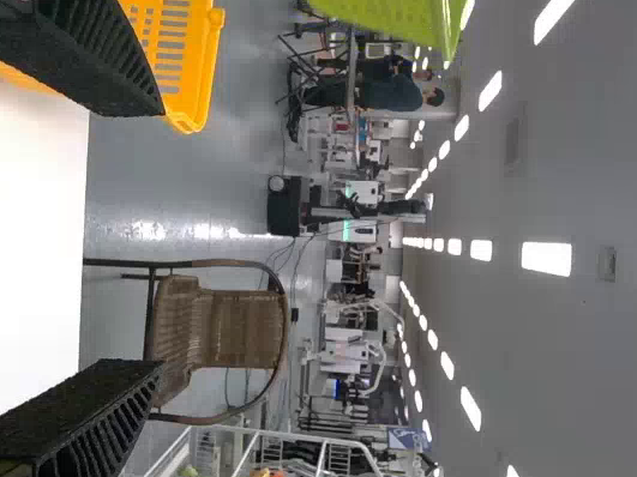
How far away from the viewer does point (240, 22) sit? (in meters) ~3.475 m
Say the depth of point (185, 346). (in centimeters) ~175.4 cm
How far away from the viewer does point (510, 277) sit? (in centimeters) ~535.7 cm
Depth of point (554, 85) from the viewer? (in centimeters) ~436.0 cm
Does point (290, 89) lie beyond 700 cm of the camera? No
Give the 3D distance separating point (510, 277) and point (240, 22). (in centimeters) ~393.0 cm
